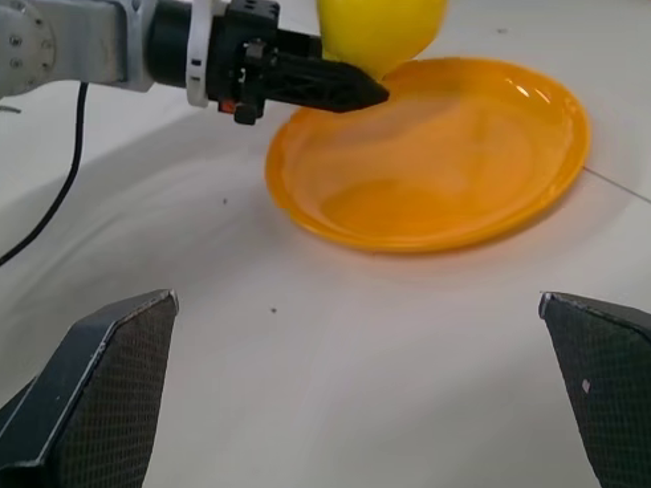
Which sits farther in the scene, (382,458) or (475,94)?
(475,94)

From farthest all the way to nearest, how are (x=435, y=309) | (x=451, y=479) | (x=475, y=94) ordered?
(x=475, y=94)
(x=435, y=309)
(x=451, y=479)

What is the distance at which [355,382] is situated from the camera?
9.25 inches

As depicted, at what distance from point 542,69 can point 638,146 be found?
0.361 feet

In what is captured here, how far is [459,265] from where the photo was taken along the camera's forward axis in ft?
0.90

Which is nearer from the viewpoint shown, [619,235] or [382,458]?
[382,458]

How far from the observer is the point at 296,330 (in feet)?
0.87

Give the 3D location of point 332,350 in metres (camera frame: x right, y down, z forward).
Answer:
(0.003, 0.052, 0.251)

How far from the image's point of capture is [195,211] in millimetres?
349

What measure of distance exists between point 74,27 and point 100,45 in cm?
1.5

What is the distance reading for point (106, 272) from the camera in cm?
32.2

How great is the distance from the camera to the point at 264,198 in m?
0.35

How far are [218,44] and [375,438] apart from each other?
0.707ft

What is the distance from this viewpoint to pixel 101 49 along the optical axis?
0.28 m

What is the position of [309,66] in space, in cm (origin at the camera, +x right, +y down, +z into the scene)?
(-0.9, -9.8, 29.4)

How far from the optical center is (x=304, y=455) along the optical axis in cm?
21.4

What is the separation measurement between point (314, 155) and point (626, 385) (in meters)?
0.29

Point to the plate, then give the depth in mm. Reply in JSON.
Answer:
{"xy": [448, 151], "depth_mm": 335}
